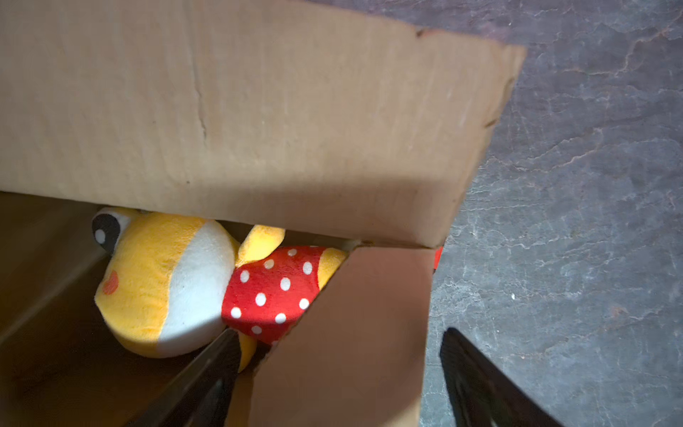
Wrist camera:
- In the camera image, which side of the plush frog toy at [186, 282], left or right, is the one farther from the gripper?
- Left
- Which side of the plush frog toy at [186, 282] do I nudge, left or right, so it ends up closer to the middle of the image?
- Left
